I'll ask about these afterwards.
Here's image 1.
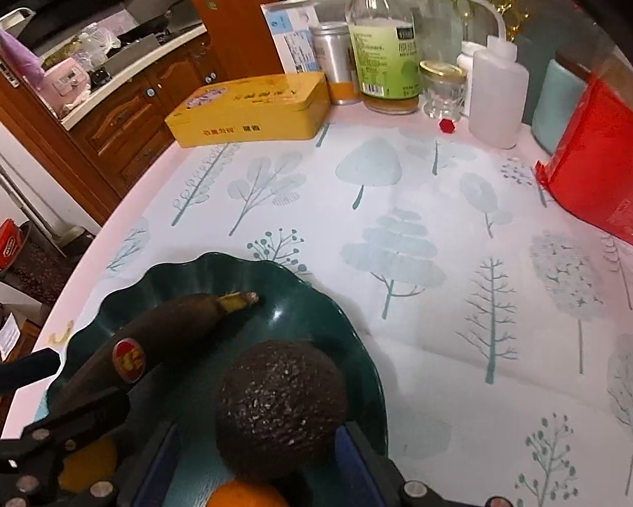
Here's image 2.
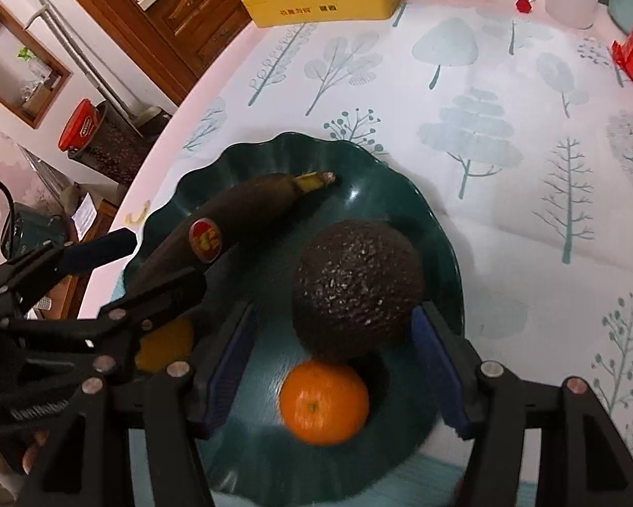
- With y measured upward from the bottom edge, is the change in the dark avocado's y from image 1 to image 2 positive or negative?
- positive
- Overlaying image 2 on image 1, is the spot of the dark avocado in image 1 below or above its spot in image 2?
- below
